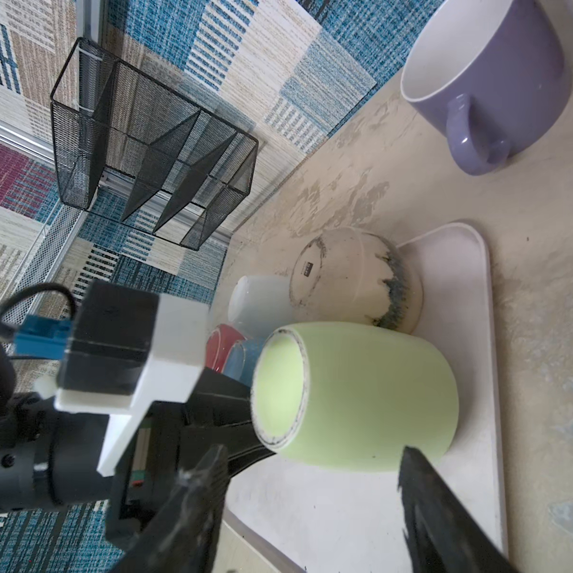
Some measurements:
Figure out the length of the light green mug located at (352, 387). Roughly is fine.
12 cm
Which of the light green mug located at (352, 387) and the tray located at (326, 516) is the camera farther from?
The tray
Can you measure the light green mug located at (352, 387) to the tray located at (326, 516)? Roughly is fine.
18 cm
